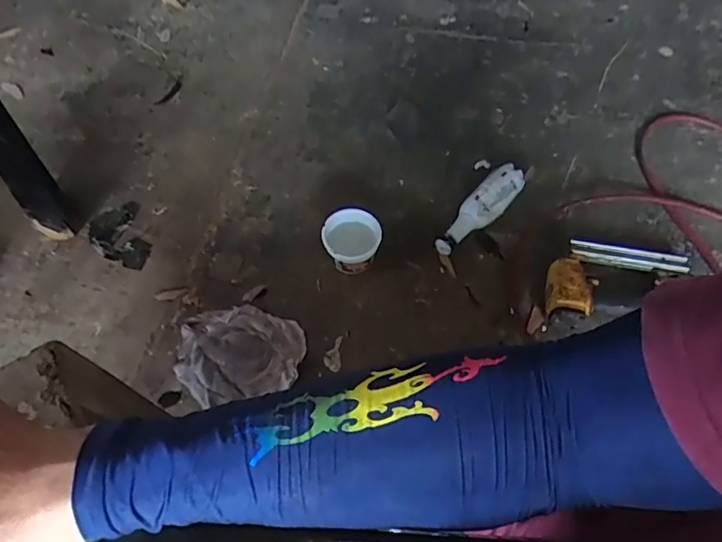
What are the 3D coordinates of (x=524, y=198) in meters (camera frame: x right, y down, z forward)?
(0.289, -0.129, 0.928)

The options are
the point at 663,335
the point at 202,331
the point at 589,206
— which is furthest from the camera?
the point at 589,206

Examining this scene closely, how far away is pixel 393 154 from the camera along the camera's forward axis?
3.408ft

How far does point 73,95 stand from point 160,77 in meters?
0.182

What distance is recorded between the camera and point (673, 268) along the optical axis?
0.856 metres

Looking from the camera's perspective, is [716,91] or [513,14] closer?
[716,91]

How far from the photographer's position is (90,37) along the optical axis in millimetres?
1186

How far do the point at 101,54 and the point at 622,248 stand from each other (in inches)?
44.47

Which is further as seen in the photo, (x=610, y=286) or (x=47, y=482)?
(x=610, y=286)

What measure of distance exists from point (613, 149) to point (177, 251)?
0.831 meters

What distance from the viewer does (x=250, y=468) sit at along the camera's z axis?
237mm

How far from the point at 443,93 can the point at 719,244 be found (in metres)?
0.566

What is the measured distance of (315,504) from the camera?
9.72 inches

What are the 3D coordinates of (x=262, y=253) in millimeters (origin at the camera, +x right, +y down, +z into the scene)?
(-171, -30, 912)

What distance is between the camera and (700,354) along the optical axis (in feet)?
0.668

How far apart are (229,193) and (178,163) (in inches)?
5.05

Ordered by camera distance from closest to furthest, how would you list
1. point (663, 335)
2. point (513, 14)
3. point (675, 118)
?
1. point (663, 335)
2. point (675, 118)
3. point (513, 14)

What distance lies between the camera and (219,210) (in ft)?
3.151

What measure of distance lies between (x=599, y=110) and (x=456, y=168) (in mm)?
326

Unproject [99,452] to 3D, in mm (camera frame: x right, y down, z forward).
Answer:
(-117, 81, 236)

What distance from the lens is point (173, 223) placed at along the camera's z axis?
3.109 feet

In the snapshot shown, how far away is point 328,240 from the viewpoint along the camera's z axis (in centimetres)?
83.4

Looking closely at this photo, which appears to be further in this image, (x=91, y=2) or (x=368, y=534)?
(x=91, y=2)
